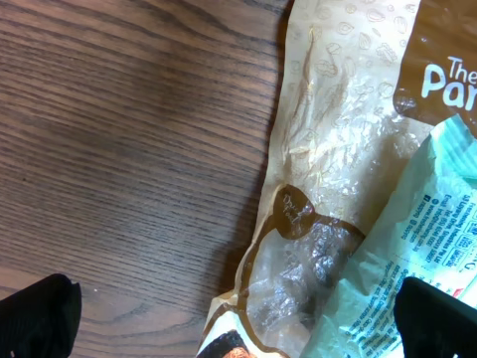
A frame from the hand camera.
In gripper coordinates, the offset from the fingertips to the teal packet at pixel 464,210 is 68 mm right, 25 mm up and 7 mm forward.
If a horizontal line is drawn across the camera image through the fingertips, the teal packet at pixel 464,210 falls above it.
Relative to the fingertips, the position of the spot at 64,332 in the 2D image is lower.
